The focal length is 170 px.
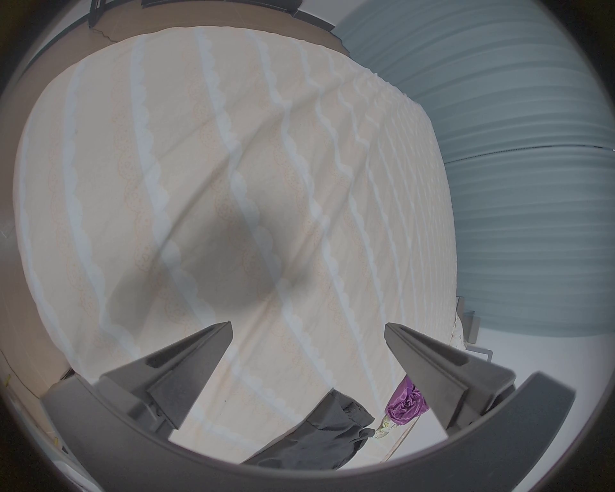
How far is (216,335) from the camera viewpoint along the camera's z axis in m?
0.075

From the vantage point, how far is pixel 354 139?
23.4cm

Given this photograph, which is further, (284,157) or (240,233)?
(284,157)

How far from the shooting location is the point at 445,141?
873 millimetres

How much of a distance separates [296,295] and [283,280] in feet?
0.079

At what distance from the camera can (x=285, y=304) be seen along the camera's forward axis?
16.9 centimetres

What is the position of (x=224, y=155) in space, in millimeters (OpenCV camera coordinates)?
(-74, -82, 130)

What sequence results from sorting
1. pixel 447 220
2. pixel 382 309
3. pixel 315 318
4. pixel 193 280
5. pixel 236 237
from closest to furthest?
pixel 193 280 → pixel 236 237 → pixel 315 318 → pixel 382 309 → pixel 447 220

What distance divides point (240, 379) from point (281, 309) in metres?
0.088

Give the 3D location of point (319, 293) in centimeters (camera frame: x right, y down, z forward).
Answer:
(1.5, 5.7, 19.5)

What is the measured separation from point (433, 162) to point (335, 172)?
27.60 inches

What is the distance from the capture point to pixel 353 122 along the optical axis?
0.234 metres

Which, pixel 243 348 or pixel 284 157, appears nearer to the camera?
pixel 243 348

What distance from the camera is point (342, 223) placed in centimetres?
21.6

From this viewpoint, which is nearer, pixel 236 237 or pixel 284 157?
pixel 236 237

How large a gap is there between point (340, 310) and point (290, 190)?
6.54 inches

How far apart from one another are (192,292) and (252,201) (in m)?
0.096

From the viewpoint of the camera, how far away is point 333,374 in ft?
0.709

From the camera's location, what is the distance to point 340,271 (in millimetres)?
215

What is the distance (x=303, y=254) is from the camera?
181mm

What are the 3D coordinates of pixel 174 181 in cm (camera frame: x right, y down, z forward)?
(-10.6, -5.2, 10.6)

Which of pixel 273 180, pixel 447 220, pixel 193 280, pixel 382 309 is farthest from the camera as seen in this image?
pixel 447 220

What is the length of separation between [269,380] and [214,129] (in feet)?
0.877
